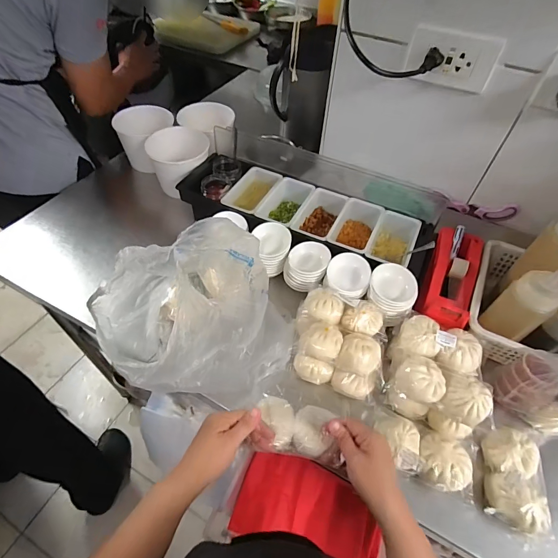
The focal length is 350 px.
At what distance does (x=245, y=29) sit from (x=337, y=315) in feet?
4.281

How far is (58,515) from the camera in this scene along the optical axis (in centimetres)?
111.2

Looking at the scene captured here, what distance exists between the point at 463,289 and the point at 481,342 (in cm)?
9.1

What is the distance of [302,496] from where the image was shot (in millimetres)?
678

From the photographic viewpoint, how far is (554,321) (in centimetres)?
50.3

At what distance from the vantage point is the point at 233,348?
1.470ft

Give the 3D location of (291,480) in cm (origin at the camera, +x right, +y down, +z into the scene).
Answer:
(2.4, 39.8, 68.4)

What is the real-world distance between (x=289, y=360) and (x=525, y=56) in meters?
0.539

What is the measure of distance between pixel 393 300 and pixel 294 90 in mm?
558

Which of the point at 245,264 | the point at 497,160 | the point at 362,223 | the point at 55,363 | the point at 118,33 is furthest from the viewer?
the point at 55,363

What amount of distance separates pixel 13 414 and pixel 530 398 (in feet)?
3.625

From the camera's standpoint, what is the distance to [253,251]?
434mm

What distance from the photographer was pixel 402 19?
50.7 cm

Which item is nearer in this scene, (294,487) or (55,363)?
(294,487)

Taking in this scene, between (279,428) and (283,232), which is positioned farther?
(283,232)

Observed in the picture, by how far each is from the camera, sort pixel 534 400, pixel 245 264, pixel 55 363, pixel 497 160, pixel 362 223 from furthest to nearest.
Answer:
pixel 55 363 → pixel 362 223 → pixel 497 160 → pixel 534 400 → pixel 245 264

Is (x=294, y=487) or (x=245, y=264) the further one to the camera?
(x=294, y=487)

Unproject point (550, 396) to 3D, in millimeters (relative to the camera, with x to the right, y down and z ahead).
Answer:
(367, 159, 468)

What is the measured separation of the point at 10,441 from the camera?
2.880 feet

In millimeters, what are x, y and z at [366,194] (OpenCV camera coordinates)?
(173, -167, 687)

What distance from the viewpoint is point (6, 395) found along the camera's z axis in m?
0.852

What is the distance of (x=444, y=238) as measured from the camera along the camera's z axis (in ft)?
2.052

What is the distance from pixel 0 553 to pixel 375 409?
53.51 inches
